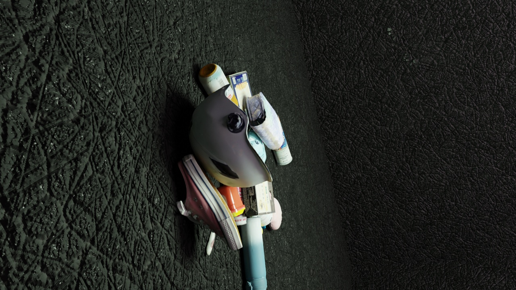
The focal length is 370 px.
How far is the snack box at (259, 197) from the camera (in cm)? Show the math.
Endpoints: (256, 185), (261, 215)
True size ≈ 8.8 cm
Size in the image = √((261 − 256)² + (215 − 185)²) = 30 px
Depth = focal length × true size / size in the image = 370 × 8.8 / 30 = 108.5 cm
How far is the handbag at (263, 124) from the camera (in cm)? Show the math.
Endpoints: (249, 96), (280, 147)
True size ≈ 20.0 cm
Size in the image = √((280 − 249)² + (147 − 96)²) = 60 px
Depth = focal length × true size / size in the image = 370 × 20.0 / 60 = 123.3 cm
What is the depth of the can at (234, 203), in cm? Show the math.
Endpoints: (225, 185), (245, 224)
True size ≈ 12.3 cm
Size in the image = √((245 − 225)² + (224 − 185)²) = 44 px
Depth = focal length × true size / size in the image = 370 × 12.3 / 44 = 103.4 cm
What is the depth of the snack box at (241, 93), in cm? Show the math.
Endpoints: (231, 74), (246, 110)
True size ≈ 13.2 cm
Size in the image = √((246 − 231)² + (110 − 74)²) = 39 px
Depth = focal length × true size / size in the image = 370 × 13.2 / 39 = 125.2 cm
